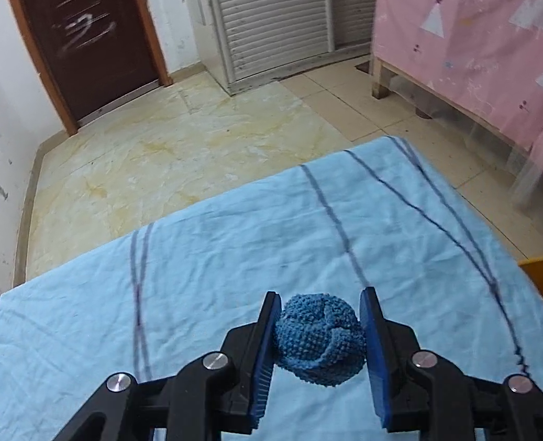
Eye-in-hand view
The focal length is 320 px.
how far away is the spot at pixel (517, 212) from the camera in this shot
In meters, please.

1.040 m

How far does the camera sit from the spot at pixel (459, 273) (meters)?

0.197 m

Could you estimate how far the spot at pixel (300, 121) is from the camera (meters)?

1.616 m

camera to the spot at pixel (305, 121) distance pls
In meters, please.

1.609 m

